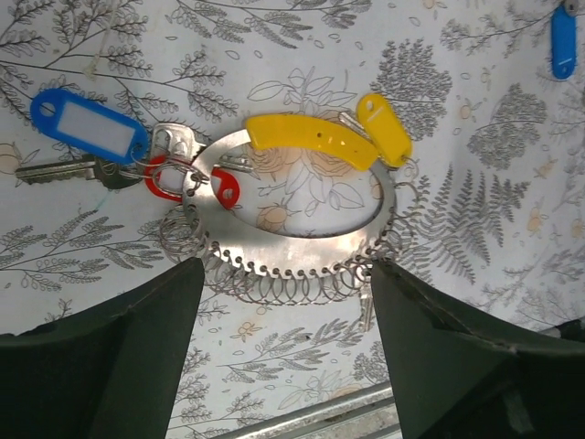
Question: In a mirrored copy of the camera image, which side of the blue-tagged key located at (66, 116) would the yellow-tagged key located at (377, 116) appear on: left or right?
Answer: Left.

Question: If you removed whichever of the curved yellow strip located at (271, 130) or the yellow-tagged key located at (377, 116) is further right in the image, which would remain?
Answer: The curved yellow strip.

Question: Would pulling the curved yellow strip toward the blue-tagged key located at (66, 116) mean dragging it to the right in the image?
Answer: No.

